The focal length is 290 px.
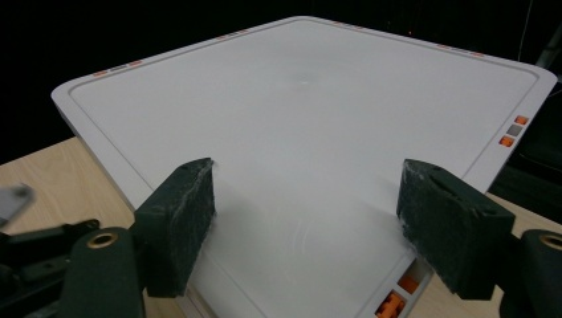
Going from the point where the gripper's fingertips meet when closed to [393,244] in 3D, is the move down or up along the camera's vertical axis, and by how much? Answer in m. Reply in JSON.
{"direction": "down", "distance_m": 0.021}

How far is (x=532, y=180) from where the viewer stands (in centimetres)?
84.8

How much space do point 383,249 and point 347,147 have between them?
0.066 meters

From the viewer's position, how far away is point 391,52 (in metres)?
0.257

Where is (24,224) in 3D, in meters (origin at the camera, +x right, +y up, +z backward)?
(-0.284, -0.073, -0.317)

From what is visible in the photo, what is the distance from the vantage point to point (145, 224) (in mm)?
65

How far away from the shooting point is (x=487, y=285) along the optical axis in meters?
0.067

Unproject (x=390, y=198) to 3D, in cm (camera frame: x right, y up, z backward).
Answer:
(4.1, -1.5, -10.7)

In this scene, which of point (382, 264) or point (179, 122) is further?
point (179, 122)

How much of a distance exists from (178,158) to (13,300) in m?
0.112

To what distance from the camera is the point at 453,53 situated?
0.249 meters

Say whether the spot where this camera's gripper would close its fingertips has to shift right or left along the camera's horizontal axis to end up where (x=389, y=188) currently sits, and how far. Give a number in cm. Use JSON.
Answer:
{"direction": "right", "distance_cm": 3.3}

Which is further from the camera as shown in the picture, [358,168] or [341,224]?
[358,168]

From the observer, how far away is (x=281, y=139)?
157 millimetres

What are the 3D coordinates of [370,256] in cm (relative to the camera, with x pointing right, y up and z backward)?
(2.8, -3.0, -8.8)

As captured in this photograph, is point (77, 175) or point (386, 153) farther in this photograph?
point (77, 175)

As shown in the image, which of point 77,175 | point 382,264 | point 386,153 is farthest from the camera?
point 77,175

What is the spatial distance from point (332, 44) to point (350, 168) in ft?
0.626

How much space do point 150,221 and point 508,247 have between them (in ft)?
0.263

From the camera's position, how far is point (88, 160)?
1.325ft

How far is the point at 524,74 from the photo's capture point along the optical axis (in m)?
0.212

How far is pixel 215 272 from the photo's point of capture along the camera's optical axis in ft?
0.271

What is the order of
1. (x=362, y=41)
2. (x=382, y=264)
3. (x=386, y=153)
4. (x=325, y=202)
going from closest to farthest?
(x=382, y=264), (x=325, y=202), (x=386, y=153), (x=362, y=41)

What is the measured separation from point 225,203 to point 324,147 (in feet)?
0.206

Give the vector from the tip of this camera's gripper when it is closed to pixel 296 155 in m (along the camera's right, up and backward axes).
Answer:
(-0.001, 0.008, -0.028)

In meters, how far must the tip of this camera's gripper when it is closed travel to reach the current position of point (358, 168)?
0.029

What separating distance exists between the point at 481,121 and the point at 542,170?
2.966 ft
